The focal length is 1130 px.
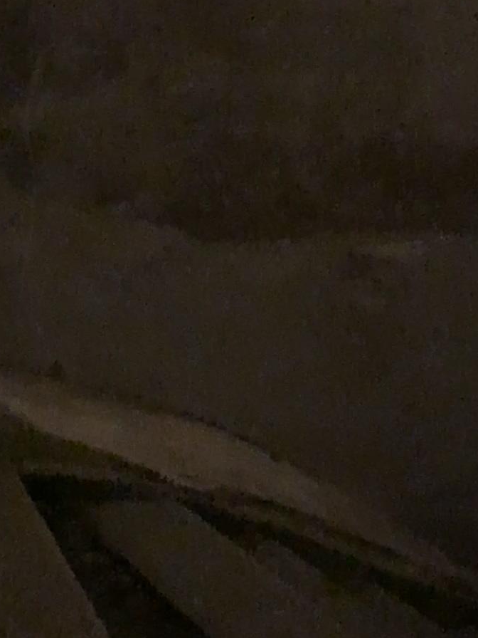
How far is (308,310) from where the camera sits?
3679 mm

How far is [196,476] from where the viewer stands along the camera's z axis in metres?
3.56

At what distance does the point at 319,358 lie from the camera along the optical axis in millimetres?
3727

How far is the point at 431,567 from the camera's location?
3687 millimetres

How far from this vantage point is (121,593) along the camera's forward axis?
2651 mm

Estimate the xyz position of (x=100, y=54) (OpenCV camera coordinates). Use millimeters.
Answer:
(-414, -784, 3432)

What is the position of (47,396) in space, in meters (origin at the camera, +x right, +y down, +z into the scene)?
(-0.64, 0.25, 3.72)

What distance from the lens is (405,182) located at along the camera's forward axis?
3.55 meters

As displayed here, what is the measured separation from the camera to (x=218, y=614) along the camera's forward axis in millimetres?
2624

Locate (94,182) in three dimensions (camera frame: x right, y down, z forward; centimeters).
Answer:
(-45, -42, 356)

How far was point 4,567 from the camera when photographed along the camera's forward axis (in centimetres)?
256

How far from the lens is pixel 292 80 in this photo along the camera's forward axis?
136 inches

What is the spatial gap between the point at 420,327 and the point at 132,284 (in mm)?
935
